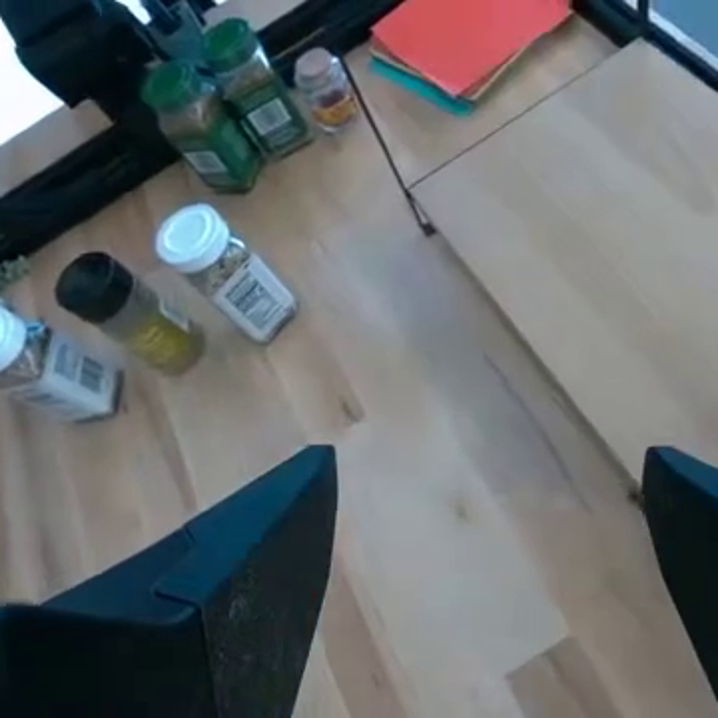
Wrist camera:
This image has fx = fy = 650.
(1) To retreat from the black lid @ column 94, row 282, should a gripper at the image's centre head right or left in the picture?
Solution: Right.
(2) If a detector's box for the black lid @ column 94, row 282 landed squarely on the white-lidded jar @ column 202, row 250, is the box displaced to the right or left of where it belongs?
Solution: Right.
